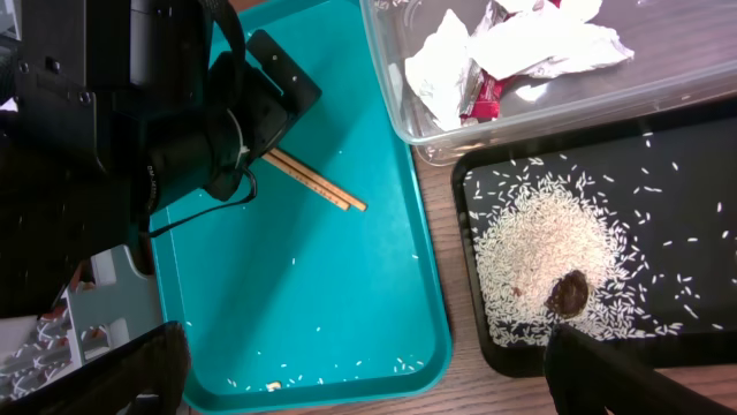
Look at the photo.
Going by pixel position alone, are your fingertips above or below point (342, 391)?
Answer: Above
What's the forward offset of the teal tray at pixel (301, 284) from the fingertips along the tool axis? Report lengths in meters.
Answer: 0.245 meters
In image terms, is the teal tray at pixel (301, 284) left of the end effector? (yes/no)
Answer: Yes
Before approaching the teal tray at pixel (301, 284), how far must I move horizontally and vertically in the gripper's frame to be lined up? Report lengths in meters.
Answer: Left 0.068 meters; down 0.162 meters
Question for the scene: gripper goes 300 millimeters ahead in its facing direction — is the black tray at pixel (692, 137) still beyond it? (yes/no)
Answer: No
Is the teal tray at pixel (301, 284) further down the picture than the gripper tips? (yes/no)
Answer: No
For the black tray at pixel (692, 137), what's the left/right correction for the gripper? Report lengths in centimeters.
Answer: Right 26.4 centimeters
